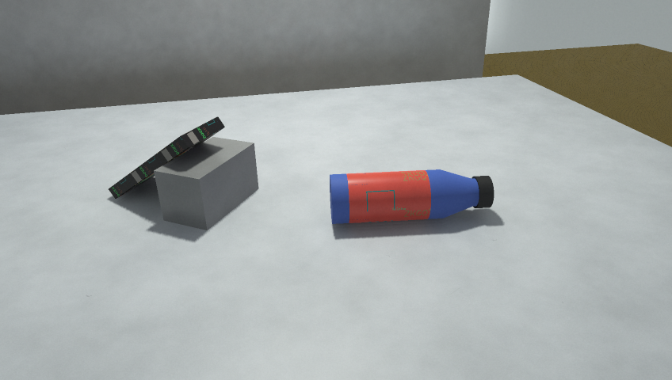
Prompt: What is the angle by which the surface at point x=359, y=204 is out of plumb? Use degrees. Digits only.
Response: 13

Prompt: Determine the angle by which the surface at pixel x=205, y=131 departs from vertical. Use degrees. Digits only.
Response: 33

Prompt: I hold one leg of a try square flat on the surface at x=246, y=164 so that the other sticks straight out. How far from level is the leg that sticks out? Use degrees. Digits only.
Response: 0

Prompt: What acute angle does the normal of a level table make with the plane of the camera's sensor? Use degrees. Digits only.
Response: 27

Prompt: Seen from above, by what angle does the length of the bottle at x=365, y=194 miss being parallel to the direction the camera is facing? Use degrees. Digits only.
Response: 87

